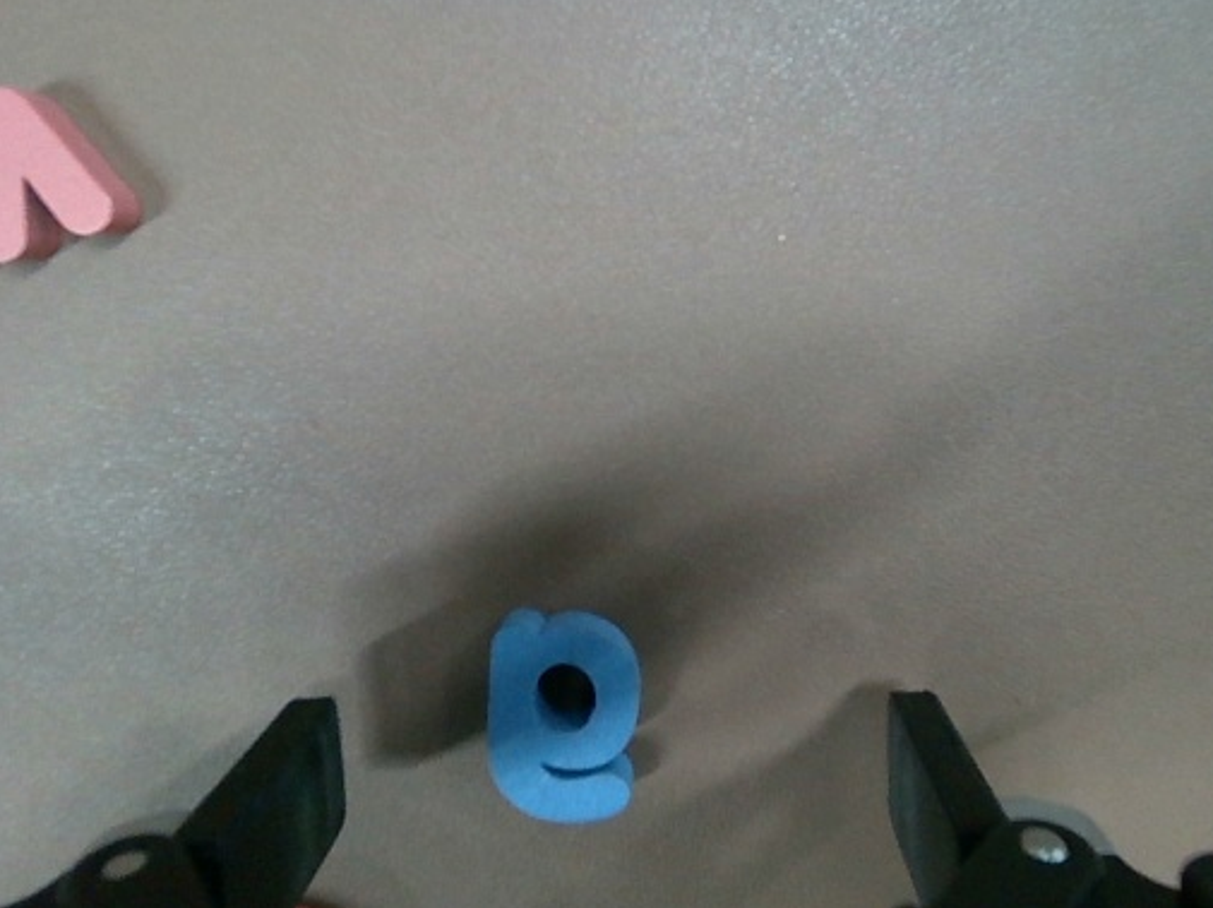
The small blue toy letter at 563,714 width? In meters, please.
0.023 meters.

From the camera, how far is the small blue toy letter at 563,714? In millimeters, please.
151 millimeters.

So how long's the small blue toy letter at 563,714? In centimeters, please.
3.4 centimeters.

